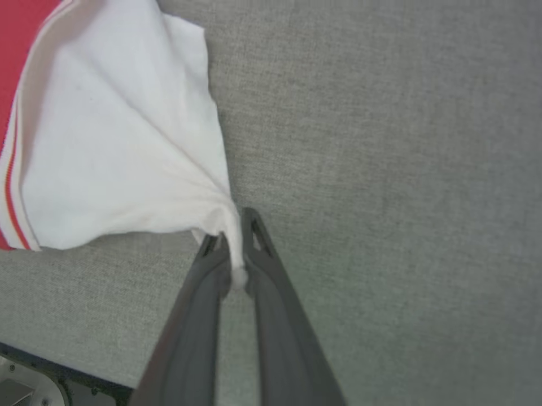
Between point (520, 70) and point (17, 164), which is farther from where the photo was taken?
point (520, 70)

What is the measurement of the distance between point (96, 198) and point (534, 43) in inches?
9.03

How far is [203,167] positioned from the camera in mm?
126

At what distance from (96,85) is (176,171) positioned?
6.0 cm

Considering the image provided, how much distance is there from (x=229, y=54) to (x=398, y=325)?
149mm

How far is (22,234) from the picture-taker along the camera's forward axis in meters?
0.124

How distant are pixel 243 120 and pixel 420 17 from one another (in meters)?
0.101

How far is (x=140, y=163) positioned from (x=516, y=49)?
0.190m

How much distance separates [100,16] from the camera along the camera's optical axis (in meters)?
0.124

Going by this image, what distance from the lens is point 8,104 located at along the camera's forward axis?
119 millimetres

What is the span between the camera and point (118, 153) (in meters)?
0.124

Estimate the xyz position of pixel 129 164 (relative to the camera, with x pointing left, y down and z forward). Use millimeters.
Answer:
(67, -18, 124)

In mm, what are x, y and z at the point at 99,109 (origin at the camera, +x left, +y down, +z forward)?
(84, -46, 124)

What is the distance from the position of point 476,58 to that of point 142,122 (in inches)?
6.34

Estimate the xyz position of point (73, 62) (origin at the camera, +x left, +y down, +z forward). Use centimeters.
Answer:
(9.8, -7.1, 12.3)

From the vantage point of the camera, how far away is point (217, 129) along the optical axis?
0.128 m

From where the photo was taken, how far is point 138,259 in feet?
0.408

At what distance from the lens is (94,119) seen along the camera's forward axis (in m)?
0.124

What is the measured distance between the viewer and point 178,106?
0.412 feet
